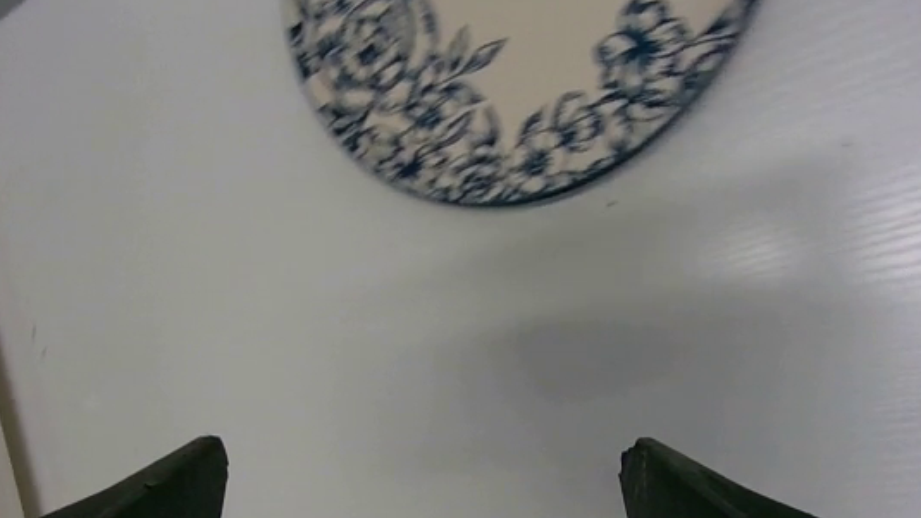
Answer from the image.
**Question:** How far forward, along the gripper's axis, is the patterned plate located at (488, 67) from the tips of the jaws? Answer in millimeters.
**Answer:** The patterned plate located at (488, 67): 208 mm.

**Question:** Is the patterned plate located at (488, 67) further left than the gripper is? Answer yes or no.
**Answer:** no

